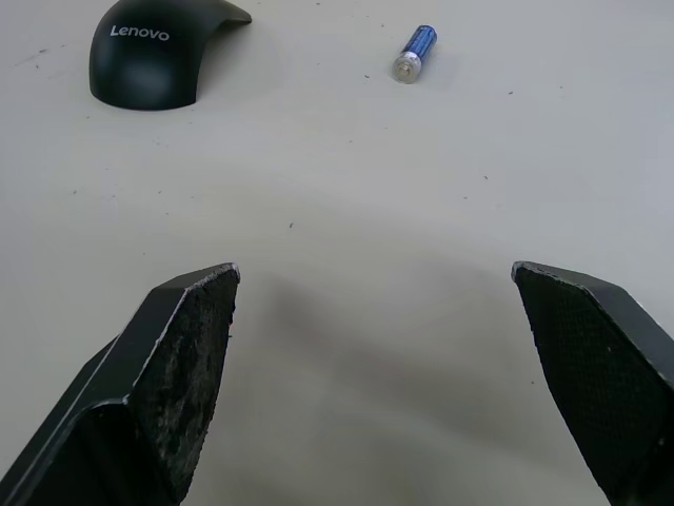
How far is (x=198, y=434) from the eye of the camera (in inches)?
2.88

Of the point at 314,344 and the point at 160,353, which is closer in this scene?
the point at 160,353

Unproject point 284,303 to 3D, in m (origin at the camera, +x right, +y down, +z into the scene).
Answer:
(-0.016, 0.015, 0.116)

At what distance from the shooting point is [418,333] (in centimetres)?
11.1

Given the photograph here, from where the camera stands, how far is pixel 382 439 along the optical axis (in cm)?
9.2

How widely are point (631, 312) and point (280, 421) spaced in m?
0.072

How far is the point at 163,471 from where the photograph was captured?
0.201 feet

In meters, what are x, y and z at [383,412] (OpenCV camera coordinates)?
(0.010, 0.038, 0.097)

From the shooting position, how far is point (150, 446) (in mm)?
58

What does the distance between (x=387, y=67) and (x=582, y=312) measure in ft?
0.531

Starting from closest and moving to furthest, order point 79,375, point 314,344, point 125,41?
point 79,375 → point 314,344 → point 125,41

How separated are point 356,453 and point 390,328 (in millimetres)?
34

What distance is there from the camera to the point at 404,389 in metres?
0.102

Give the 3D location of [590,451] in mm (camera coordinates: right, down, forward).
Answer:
(42, 35, 70)

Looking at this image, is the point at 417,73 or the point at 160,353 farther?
the point at 417,73

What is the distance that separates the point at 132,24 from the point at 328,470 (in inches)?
7.75

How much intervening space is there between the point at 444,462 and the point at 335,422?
25mm

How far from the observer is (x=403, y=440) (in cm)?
9.1

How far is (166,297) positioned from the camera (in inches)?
2.78

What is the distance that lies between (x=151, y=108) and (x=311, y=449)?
0.157 m

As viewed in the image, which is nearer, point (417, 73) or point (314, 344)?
point (314, 344)

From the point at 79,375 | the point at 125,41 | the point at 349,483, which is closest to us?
the point at 79,375

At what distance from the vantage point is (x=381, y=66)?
0.655 feet
